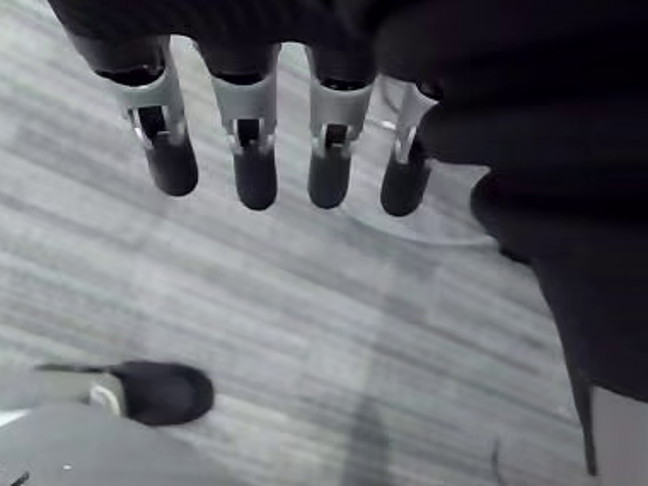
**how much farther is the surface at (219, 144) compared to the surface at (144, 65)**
56.0 cm.

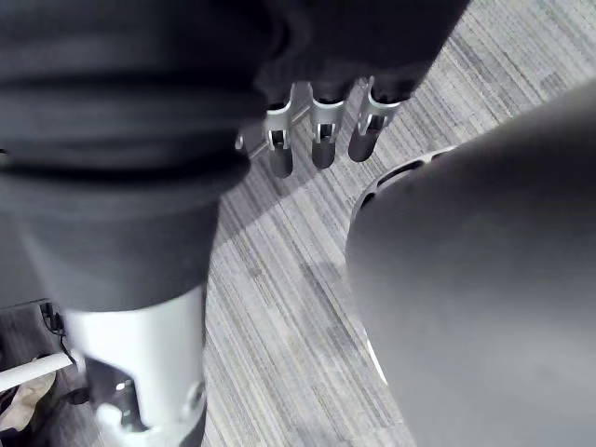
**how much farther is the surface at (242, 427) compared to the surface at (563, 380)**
74.6 cm.

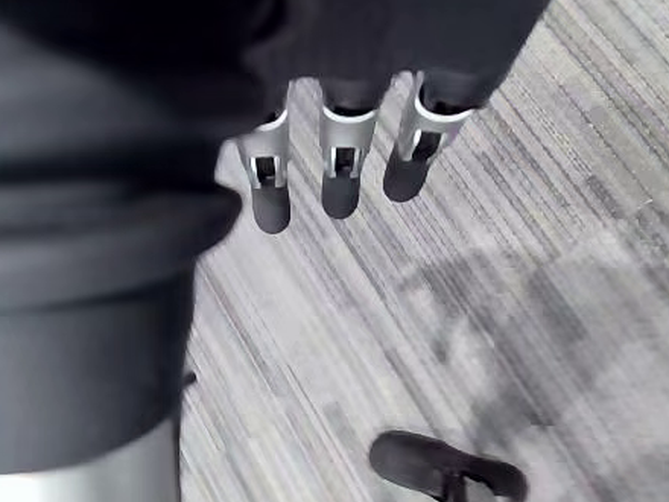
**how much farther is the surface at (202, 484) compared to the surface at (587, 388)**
19.7 cm.

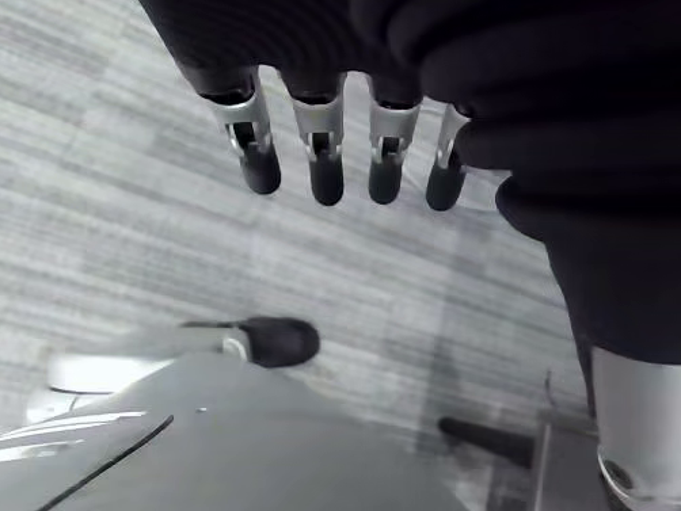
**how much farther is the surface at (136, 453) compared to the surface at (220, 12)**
5.6 cm.

